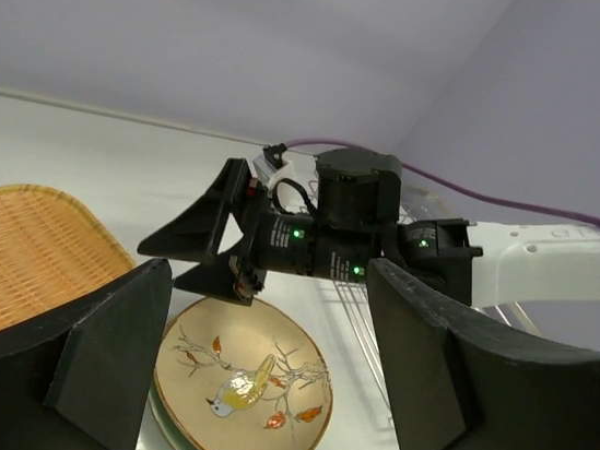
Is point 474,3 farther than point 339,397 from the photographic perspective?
Yes

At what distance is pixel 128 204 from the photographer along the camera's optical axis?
564mm

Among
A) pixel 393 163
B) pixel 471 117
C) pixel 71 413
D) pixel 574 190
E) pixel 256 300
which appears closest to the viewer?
pixel 71 413

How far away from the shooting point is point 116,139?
648 mm

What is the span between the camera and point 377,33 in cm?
81.9

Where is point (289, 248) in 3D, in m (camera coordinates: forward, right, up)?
(0.386, -0.010, -0.021)

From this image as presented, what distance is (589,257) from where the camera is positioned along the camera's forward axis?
34.0cm

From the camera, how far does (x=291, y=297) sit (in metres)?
0.603

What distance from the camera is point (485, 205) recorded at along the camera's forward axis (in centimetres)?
92.2

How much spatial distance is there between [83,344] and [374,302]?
0.092 m

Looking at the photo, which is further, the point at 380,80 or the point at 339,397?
the point at 380,80

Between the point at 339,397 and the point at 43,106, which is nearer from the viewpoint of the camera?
the point at 339,397

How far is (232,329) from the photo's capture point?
49.1 cm

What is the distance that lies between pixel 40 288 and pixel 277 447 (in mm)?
276

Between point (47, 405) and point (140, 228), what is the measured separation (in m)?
0.499

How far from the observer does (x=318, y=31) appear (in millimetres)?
765

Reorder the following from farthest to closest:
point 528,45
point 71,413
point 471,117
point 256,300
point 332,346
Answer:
point 471,117, point 528,45, point 332,346, point 256,300, point 71,413

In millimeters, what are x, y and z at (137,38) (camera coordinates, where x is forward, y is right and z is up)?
(646, -252, 289)

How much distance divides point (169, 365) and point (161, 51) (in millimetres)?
500

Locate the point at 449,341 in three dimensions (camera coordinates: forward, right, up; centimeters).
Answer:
(8.0, 2.8, -2.2)

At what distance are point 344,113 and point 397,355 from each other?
2.866 ft

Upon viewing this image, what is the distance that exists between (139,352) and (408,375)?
0.237 feet

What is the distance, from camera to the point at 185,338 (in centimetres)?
44.8
